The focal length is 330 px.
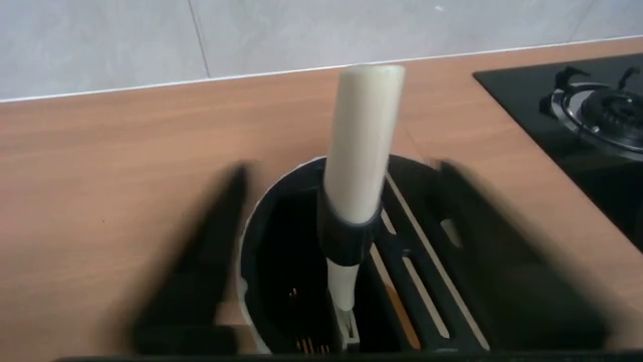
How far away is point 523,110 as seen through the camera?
1.961 ft

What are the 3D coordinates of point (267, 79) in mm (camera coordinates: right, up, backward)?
(-100, 200, -622)

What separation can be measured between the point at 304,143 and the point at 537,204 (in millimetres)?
347

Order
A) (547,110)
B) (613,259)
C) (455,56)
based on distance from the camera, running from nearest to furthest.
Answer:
(613,259) → (547,110) → (455,56)

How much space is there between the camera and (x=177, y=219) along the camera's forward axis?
1.317 ft

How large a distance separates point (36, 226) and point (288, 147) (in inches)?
13.10

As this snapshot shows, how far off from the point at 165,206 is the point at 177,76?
32.5 centimetres

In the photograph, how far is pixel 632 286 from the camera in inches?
14.82

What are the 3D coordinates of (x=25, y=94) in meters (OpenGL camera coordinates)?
(-0.544, 0.166, -0.591)

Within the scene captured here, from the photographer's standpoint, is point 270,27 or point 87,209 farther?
point 270,27

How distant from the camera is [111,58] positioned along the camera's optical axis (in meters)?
0.579

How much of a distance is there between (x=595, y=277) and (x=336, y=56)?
0.556 meters

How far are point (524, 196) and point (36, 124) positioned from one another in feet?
2.474

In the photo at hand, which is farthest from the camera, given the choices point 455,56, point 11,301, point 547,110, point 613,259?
point 455,56

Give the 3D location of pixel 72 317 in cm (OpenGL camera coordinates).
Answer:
(-24.7, -13.4, -31.9)

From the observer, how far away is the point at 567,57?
74.7 cm

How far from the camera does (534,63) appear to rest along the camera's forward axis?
2.380 ft

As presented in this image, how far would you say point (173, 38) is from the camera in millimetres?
576

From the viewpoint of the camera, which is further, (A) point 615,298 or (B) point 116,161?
(B) point 116,161

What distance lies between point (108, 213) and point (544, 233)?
56.0 cm

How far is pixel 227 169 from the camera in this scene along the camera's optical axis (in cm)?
46.1

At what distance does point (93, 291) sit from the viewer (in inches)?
13.27

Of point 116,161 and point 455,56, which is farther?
point 455,56
